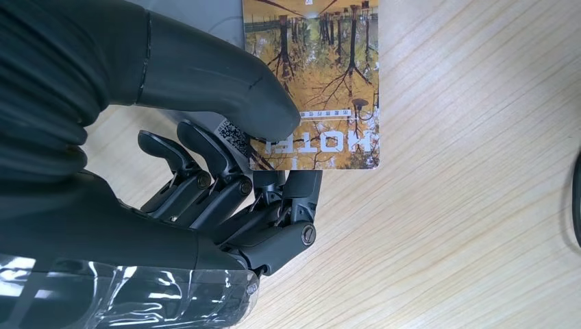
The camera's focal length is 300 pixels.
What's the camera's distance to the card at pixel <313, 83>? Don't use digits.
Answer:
fourteen centimetres
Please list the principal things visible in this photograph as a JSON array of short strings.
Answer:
["black robotic hand", "card with a printed picture of trees", "grey object beneath the hand", "light wood-grain surface", "dark object at the right edge"]
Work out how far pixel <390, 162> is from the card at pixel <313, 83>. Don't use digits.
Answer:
eight centimetres
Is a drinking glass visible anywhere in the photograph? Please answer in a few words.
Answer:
No, none is visible.
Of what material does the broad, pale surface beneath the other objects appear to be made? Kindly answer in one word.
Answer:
Wood
